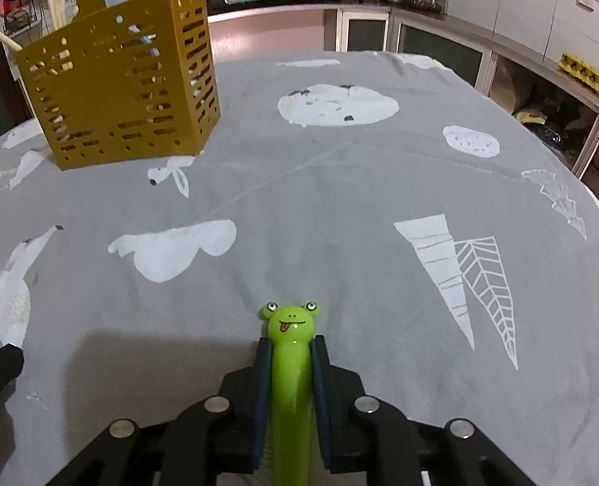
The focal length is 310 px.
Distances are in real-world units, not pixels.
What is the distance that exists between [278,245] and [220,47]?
111.0 centimetres

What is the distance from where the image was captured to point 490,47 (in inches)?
34.05

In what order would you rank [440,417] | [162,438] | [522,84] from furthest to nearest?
[522,84], [440,417], [162,438]

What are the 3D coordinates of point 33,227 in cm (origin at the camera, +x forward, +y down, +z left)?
(17.7, -1.6, 20.5)

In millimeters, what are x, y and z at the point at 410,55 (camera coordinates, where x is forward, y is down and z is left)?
(397, -290, -171)

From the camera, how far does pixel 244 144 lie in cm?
22.4

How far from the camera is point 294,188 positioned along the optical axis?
19.0 cm

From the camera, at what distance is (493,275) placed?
0.146 metres

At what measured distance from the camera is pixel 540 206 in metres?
0.184

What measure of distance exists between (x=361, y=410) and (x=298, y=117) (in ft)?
0.767

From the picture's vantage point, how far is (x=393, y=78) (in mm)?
326

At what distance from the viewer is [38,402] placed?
0.098m

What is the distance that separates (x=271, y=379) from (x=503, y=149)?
0.900ft

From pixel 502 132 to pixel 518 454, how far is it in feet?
0.957

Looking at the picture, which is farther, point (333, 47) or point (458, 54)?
point (333, 47)

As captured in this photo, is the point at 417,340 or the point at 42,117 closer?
the point at 417,340

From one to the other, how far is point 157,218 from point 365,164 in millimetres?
140

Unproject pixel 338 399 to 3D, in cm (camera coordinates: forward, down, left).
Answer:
(7.9, 4.4, -1.1)

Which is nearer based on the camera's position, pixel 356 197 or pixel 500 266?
pixel 500 266

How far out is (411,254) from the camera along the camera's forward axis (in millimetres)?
156

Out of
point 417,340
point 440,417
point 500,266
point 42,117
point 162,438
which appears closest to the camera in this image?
point 162,438

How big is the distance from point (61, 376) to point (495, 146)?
35.6 cm

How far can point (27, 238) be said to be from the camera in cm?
16.9
